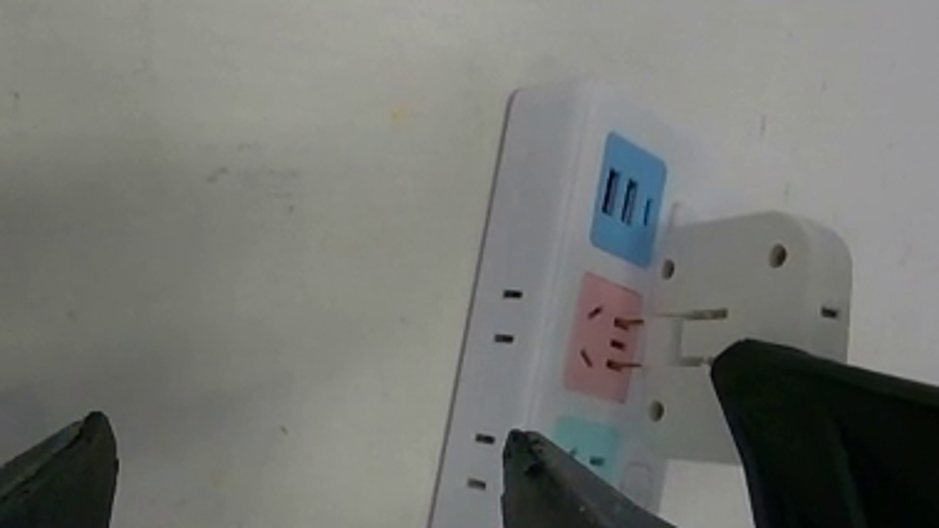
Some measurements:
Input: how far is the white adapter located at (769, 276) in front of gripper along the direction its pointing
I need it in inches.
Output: Roughly 3.3 inches.
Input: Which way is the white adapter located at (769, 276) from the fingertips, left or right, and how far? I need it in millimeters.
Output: For the white adapter located at (769, 276): 111 millimeters right.
